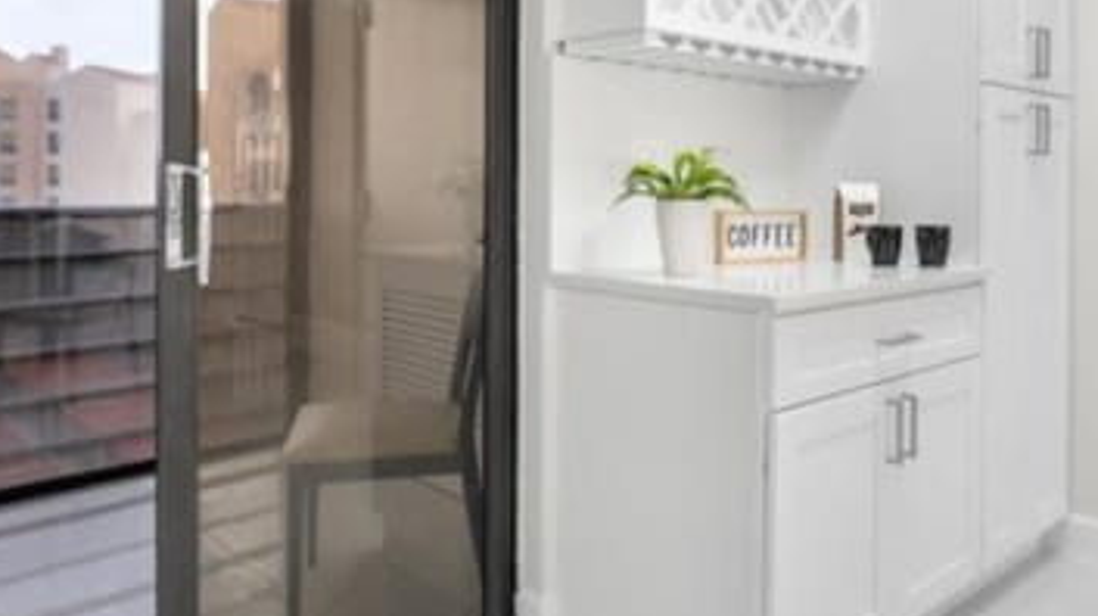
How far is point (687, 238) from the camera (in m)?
2.170
